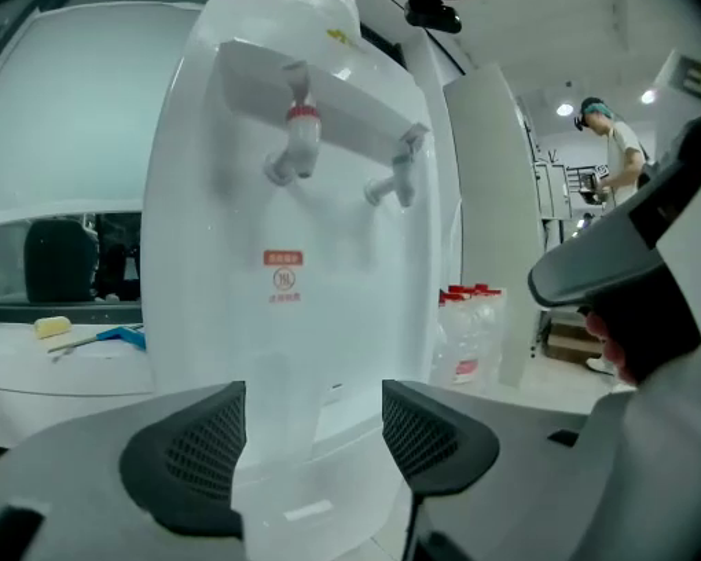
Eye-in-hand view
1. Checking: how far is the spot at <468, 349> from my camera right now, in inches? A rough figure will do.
29 in.
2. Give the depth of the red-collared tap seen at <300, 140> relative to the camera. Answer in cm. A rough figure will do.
12 cm.
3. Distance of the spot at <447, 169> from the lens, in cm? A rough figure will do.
119 cm.
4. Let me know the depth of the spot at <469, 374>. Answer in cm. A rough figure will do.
73 cm.
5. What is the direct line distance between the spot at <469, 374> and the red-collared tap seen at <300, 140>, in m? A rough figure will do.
0.91 m.
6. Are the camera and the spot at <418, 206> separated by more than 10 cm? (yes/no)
Yes.
